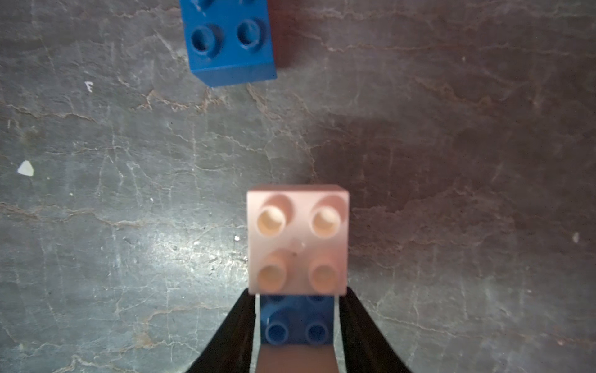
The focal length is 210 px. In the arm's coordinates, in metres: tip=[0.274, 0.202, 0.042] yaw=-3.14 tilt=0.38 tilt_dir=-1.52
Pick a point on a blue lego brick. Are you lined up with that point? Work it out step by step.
Blue lego brick: pixel (296, 317)
Spot straight below the gripper: (295, 302)
Error right in the picture ≈ 0.001 m
Error up in the picture ≈ 0.001 m
Picture right, in the arm's axes = (cos(yaw), sin(yaw)) = (cos(-3.14), sin(-3.14)) = (-1.000, -0.002)
Picture up, in the arm's axes = (-sin(yaw), cos(yaw)) = (0.002, -1.000)
Move = error right × picture right + error up × picture up = 0.001 × (-1.000, -0.002) + 0.001 × (0.002, -1.000) = (-0.001, -0.001) m
Target = tip + move = (0.274, 0.202) + (-0.001, -0.001) = (0.273, 0.201) m
Distance to move = √((-0.001)² + (-0.001)²) = 0.001 m
Lined up (within 0.02 m)? 0.001 < 0.02, so yes
